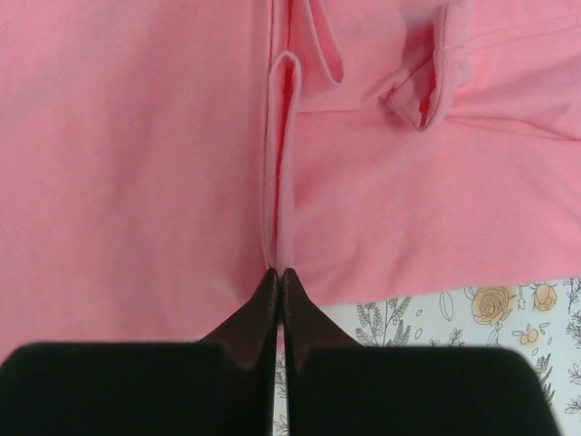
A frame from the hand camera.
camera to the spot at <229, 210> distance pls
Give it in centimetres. 17.9 cm
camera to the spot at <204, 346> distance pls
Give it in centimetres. 3.4 cm
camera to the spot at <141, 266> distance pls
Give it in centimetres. 17.8 cm
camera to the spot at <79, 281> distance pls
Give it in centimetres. 17.4 cm
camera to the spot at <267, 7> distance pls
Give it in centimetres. 16.3 cm
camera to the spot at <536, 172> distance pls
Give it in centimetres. 22.4 cm
